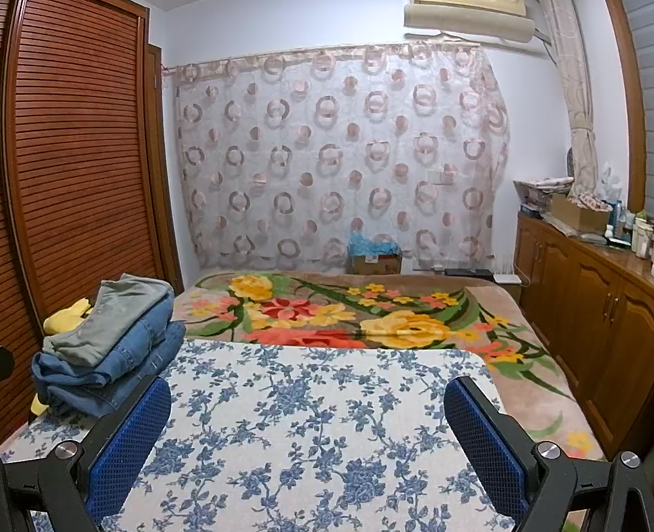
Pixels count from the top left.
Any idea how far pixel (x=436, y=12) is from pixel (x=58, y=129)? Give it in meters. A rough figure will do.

Looks like 1.78 m.

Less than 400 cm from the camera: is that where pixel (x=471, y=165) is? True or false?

true

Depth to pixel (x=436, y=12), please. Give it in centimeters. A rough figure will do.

Close to 133 cm.

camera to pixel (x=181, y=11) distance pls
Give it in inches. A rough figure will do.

About 62 in.

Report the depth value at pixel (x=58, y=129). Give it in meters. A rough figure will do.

The camera is 0.74 m from pixel (x=58, y=129).

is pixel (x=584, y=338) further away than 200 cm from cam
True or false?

false

